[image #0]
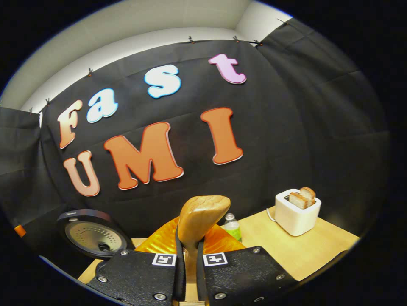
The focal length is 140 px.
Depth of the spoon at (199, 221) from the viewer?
8.3 cm
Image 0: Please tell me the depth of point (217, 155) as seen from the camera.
65.2 cm
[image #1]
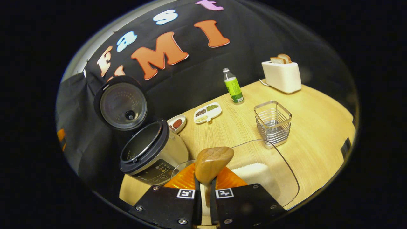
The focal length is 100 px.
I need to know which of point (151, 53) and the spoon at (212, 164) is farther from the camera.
point (151, 53)
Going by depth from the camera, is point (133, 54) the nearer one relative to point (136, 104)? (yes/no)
no
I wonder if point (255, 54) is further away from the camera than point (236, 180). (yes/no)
yes
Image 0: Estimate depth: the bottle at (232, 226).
41.5 cm
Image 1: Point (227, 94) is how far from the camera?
68.7 cm
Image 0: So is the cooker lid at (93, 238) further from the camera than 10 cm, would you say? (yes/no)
yes
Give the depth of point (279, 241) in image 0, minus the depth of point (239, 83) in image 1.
-30.7 cm
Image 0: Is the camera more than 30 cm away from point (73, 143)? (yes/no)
yes
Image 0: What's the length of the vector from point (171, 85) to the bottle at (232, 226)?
77.7 cm
